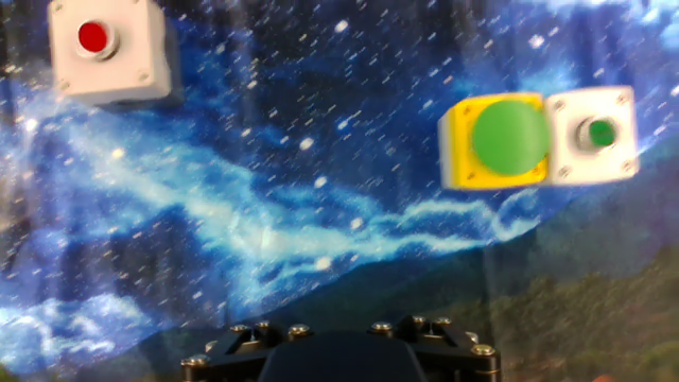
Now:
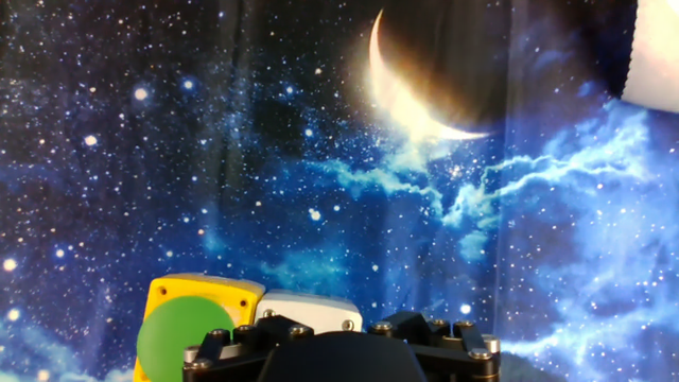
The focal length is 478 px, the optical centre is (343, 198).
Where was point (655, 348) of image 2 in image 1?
out of view
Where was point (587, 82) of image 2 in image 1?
out of view
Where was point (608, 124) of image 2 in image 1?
out of view
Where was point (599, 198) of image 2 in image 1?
out of view
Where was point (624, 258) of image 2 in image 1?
out of view
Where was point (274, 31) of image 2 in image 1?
out of view
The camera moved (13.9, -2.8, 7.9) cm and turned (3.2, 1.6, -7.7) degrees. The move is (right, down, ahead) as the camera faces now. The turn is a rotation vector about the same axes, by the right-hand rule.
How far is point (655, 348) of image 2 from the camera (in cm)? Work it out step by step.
In image 1: out of view, so can't triangulate
Depth ≈ 40.5 cm
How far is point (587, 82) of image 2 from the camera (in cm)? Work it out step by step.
In image 1: out of view, so can't triangulate
Depth ≈ 41.8 cm
